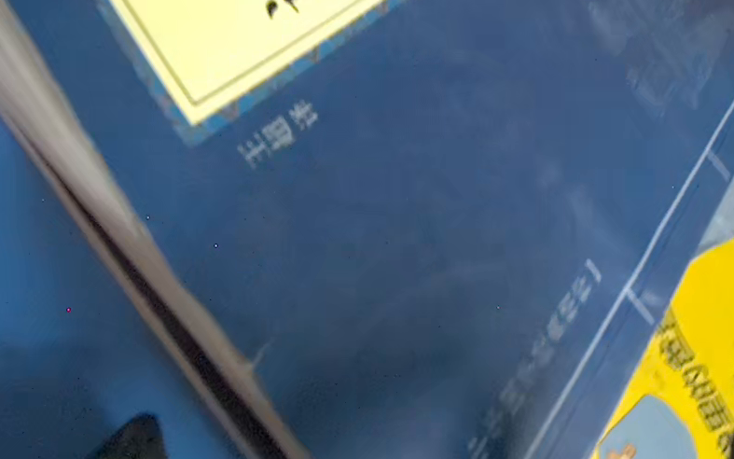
1. please estimate depth for the point at (398, 428)
[centimetres]
10.8cm.
2. Who's farther from the camera here, the point at (530, 257) or the point at (334, 392)?
The point at (530, 257).
3. Guess how far the point at (455, 412) is from the lens. [centimetres]
11.3cm.
